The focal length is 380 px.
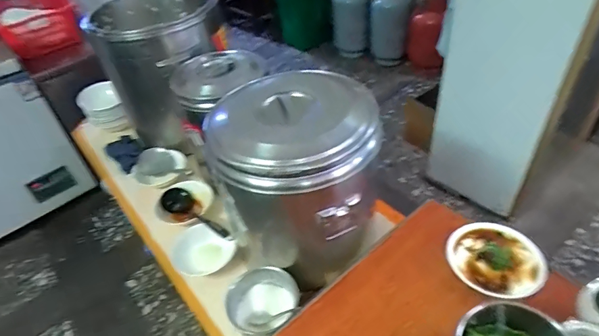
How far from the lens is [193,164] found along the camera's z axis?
51.61 inches

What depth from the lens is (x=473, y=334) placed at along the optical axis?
0.645 meters

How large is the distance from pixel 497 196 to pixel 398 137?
2.323ft

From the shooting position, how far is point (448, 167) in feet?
5.893

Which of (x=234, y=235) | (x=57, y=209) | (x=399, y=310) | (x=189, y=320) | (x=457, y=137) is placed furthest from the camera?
(x=57, y=209)

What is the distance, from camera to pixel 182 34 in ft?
3.749

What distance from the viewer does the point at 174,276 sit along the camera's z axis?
3.289ft

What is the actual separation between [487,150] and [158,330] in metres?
1.605

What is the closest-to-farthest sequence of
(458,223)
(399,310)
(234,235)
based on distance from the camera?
(399,310) → (458,223) → (234,235)

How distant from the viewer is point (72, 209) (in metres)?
1.984

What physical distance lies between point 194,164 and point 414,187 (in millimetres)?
1156

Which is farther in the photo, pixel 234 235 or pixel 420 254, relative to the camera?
pixel 234 235

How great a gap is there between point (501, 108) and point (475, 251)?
44.03 inches

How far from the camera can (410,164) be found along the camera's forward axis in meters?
2.038

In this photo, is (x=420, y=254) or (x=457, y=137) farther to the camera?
(x=457, y=137)

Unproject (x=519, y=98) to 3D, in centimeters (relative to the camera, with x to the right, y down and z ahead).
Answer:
(95.6, -30.1, 166.5)

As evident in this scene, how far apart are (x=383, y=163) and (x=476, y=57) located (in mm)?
778

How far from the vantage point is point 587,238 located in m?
1.696

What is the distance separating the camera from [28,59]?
2.042m

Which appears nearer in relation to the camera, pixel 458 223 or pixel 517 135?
pixel 458 223

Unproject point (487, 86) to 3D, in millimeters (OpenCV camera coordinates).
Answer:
(818, -355, 1670)

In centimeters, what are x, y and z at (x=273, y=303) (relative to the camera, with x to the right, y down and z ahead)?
(-6.0, 31.4, 88.2)

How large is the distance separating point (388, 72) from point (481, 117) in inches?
46.17
